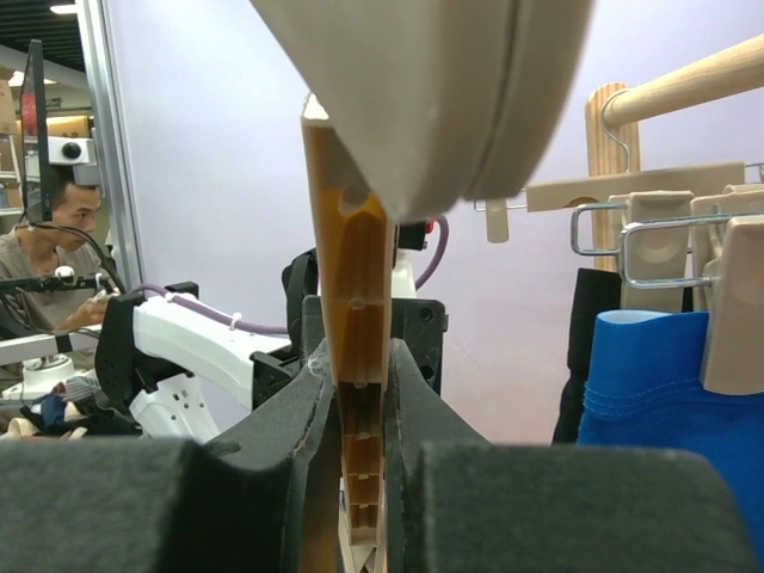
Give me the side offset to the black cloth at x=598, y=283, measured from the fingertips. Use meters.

0.080 m to the right

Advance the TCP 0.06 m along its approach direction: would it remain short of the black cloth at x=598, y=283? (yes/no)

no

